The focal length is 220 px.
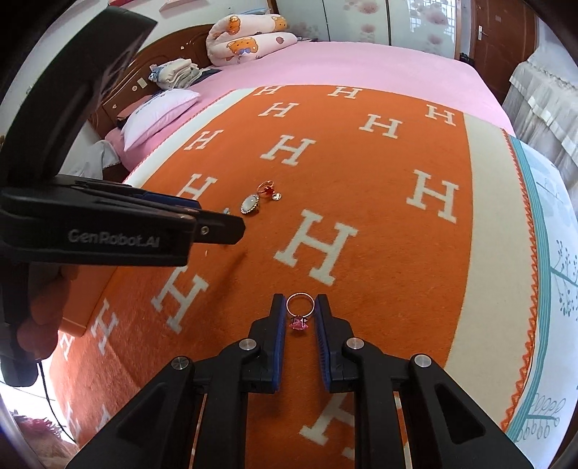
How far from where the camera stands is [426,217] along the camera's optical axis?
0.148 m

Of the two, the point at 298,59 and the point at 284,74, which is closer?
the point at 284,74

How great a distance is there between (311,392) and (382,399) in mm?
71

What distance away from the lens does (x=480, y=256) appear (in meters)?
0.123

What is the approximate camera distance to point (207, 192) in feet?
0.677

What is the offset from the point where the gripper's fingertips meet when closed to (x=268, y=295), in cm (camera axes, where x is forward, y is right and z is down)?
(1.2, -2.1, -0.6)

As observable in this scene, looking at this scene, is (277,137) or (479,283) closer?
(479,283)

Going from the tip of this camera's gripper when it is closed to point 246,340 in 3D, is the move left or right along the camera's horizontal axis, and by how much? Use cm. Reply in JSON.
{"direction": "left", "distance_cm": 2.2}

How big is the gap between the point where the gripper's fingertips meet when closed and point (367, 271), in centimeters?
4.9

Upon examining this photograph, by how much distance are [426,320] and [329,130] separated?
0.704 ft

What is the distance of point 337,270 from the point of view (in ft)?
0.464

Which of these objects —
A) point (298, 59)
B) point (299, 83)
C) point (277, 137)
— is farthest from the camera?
point (298, 59)

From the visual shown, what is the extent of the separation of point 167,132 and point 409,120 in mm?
849

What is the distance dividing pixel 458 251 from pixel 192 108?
1.061 m

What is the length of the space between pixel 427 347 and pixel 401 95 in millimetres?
348

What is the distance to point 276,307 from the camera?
0.356ft

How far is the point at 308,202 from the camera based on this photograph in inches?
6.87

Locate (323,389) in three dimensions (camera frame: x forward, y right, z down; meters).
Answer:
(0.106, 0.014, 0.080)

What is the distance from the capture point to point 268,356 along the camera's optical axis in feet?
0.252

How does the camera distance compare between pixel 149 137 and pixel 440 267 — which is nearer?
pixel 440 267

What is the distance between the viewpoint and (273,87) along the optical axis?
34.7 centimetres

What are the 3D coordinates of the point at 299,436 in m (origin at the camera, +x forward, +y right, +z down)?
(0.093, 0.000, 0.107)

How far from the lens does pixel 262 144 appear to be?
232 mm

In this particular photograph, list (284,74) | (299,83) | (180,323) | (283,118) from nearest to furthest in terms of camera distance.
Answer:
(180,323) < (283,118) < (299,83) < (284,74)

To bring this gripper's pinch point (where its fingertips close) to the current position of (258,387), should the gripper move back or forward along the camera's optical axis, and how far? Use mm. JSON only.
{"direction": "back", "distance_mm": 63}

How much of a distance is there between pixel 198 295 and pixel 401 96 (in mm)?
375

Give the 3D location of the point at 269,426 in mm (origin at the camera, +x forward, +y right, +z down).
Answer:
(98, -17, 105)
